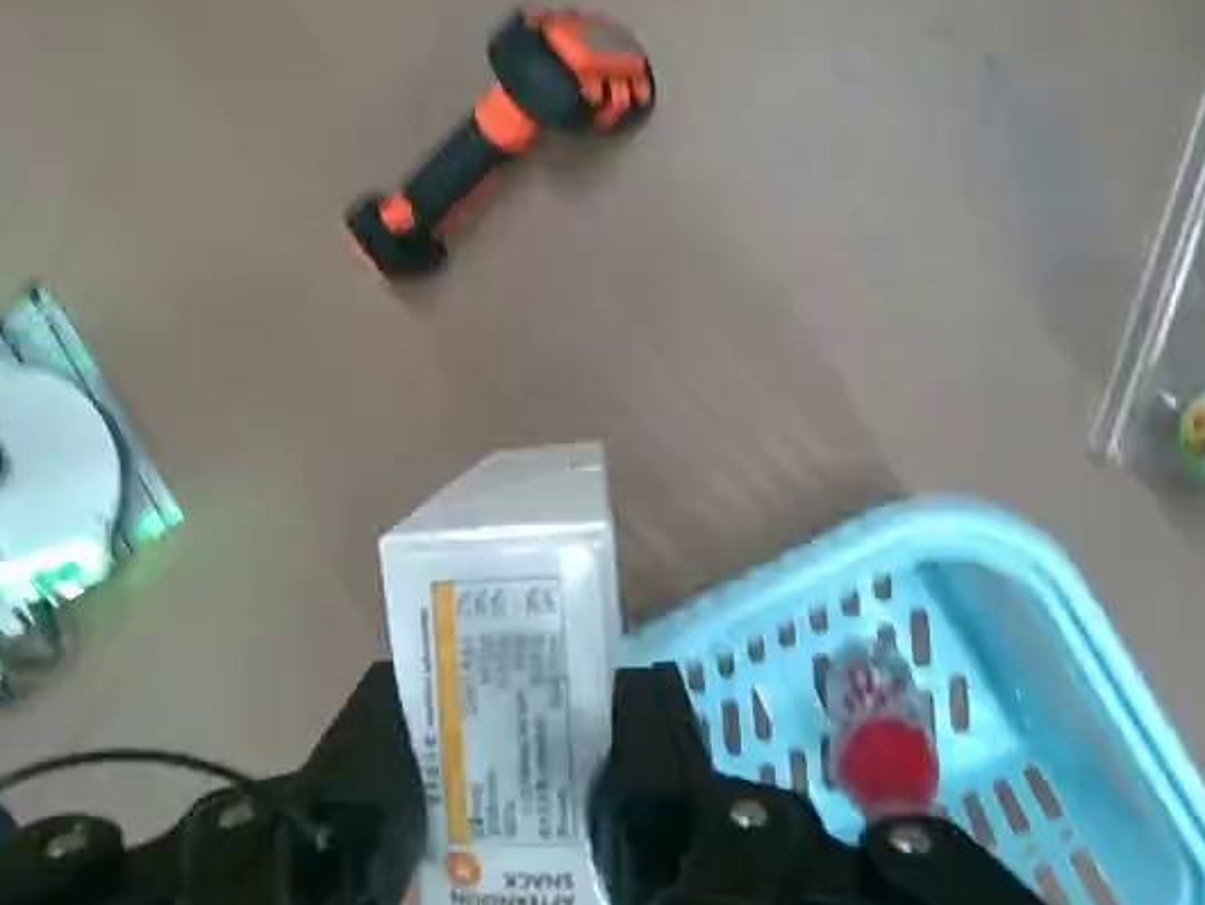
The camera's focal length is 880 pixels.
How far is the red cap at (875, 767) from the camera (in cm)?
40.5
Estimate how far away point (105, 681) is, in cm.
67.2
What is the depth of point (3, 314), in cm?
65.2
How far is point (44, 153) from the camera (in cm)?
62.8
